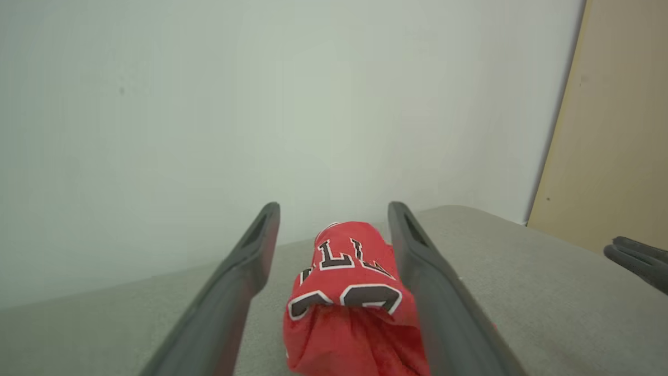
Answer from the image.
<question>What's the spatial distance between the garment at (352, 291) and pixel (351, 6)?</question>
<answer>Just about 605 millimeters.</answer>
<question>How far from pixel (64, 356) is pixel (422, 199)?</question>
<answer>Around 809 millimeters, point to point.</answer>
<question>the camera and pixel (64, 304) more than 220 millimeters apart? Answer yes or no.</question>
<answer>Yes</answer>
